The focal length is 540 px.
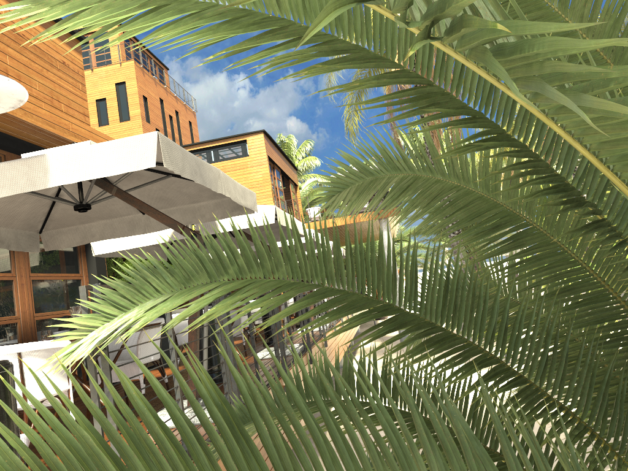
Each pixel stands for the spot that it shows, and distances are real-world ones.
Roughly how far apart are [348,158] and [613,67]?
262 centimetres

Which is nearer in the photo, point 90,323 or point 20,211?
point 90,323

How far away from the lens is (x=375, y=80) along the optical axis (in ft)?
4.29

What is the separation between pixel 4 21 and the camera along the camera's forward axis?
147 centimetres

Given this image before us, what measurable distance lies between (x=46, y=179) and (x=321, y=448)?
288cm

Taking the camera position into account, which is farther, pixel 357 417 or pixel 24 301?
pixel 24 301

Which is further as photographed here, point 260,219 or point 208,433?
point 260,219

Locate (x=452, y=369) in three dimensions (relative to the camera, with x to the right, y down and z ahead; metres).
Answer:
(0.55, 0.57, 2.15)

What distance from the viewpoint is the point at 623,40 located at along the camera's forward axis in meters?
0.29

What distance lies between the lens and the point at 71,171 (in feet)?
10.6

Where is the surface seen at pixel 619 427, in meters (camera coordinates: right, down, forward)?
(0.87, 0.57, 1.54)

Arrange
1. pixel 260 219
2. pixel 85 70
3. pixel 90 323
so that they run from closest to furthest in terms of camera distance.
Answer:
pixel 90 323 < pixel 260 219 < pixel 85 70

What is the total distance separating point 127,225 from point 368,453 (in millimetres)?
5158

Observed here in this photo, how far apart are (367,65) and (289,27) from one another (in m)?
0.26

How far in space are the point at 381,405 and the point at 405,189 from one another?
5.66ft

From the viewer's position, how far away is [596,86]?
51 cm

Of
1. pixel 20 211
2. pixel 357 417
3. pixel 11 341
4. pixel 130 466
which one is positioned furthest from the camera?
pixel 11 341

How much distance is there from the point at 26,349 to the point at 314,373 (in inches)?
74.4

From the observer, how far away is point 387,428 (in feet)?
3.31

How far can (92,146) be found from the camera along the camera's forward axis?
10.5 ft

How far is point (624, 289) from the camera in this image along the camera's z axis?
1850 millimetres

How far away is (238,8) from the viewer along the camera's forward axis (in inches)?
57.8

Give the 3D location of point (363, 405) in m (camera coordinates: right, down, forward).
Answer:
(0.19, 0.71, 2.13)
